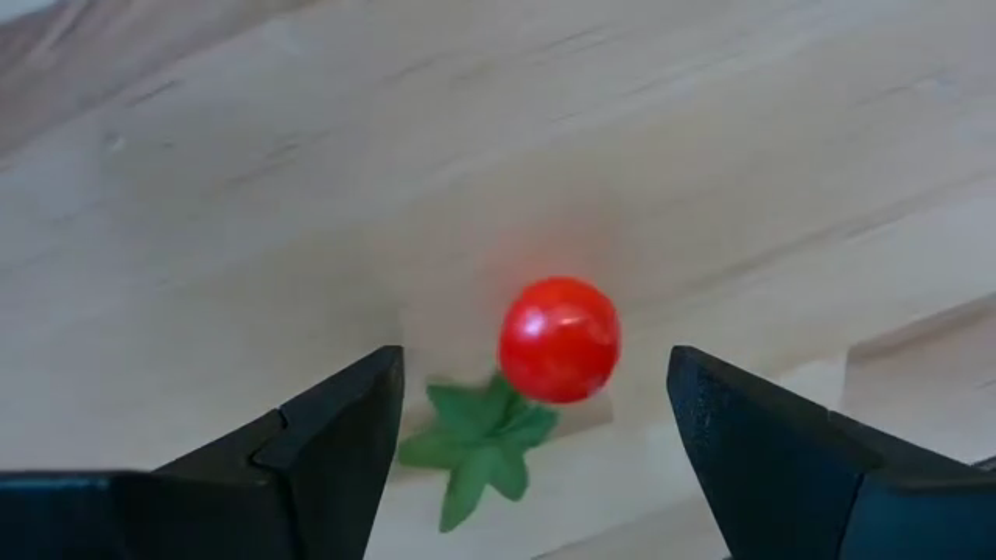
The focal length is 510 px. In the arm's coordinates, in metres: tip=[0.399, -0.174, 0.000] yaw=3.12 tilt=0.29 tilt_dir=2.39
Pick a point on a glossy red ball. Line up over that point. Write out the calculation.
Glossy red ball: pixel (557, 347)
Going straight down, the gripper lands at: (548, 372)
Error right in the picture ≈ -0.001 m
Error up in the picture ≈ 0.014 m
Picture right, in the arm's axes = (cos(yaw), sin(yaw)) = (cos(3.12), sin(3.12)) = (-1.000, 0.022)
Picture up, in the arm's axes = (-sin(yaw), cos(yaw)) = (-0.022, -1.000)
Move = error right × picture right + error up × picture up = -0.001 × (-1.000, 0.022) + 0.014 × (-0.022, -1.000) = (0.001, -0.014) m
Target = tip + move = (0.399, -0.174) + (0.001, -0.014) = (0.400, -0.188) m
Distance to move = √(0.001² + (-0.014)²) = 0.014 m
Already lined up (within 0.02 m)? 0.014 < 0.02, so yes
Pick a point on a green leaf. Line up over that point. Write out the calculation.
Green leaf: pixel (509, 473)
Going straight down, the gripper lands at: (548, 372)
Error right in the picture ≈ -0.008 m
Error up in the picture ≈ -0.038 m
Picture right, in the arm's axes = (cos(yaw), sin(yaw)) = (cos(3.12), sin(3.12)) = (-1.000, 0.022)
Picture up, in the arm's axes = (-sin(yaw), cos(yaw)) = (-0.022, -1.000)
Move = error right × picture right + error up × picture up = -0.008 × (-1.000, 0.022) + (-0.038) × (-0.022, -1.000) = (0.009, 0.038) m
Target = tip + move = (0.399, -0.174) + (0.009, 0.038) = (0.408, -0.136) m
Distance to move = √(0.009² + 0.038²) = 0.039 m
Already lined up (within 0.02 m)? 0.039 ≥ 0.02, so no
